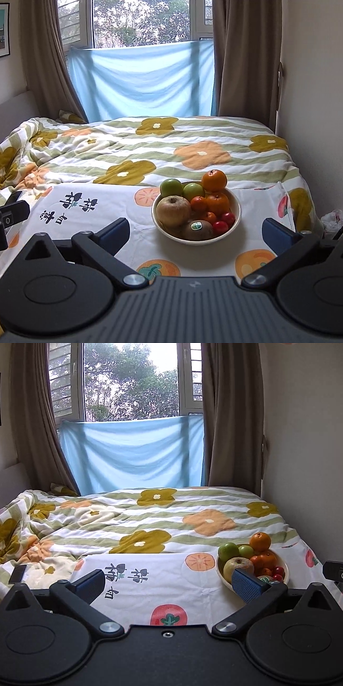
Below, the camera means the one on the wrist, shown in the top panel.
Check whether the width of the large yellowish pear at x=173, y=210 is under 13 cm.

yes

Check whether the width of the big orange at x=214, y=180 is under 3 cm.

no

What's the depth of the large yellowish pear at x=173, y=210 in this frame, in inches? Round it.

16 in

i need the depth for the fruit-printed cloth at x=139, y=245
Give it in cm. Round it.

40 cm

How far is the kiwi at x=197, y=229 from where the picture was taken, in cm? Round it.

38 cm

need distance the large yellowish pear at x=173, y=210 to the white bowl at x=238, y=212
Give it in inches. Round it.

6 in

